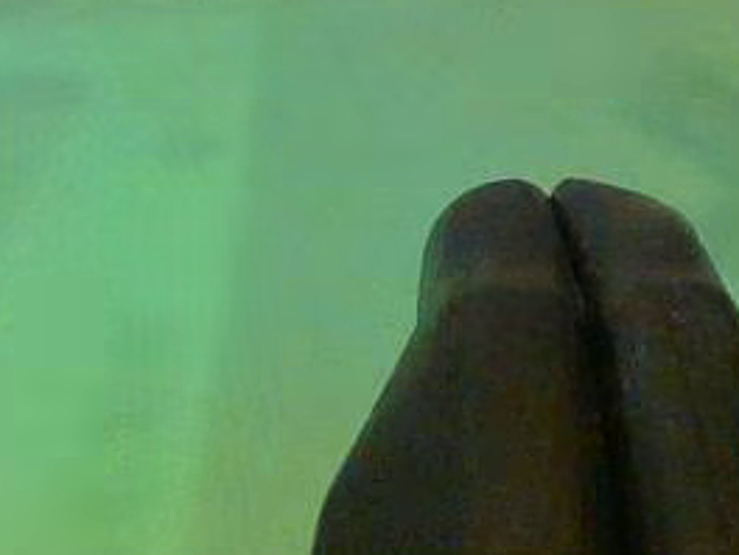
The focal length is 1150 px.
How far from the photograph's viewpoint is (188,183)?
12.58 inches

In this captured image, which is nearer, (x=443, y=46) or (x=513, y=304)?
(x=513, y=304)

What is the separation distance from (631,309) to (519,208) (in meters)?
0.022

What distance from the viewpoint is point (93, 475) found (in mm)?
237

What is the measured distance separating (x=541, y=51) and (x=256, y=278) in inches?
5.68

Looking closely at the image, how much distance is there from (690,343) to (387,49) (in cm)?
32.3

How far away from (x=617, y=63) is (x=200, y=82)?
5.33 inches

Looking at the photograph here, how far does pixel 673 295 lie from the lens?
7.2 cm

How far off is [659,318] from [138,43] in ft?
1.146

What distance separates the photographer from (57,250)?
29.8 cm

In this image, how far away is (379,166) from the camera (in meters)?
0.320

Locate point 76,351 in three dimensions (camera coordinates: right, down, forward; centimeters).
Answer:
(-6.5, 1.6, 26.6)

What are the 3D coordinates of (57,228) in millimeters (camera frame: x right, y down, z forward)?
(-80, -13, 306)

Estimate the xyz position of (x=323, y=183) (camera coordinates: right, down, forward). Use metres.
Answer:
(-0.012, -0.026, 0.315)

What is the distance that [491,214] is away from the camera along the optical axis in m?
0.091

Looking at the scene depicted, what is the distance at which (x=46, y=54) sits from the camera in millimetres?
391

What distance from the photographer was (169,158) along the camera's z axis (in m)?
0.330

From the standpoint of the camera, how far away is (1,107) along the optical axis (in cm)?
36.3

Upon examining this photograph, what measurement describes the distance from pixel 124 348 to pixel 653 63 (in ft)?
0.642
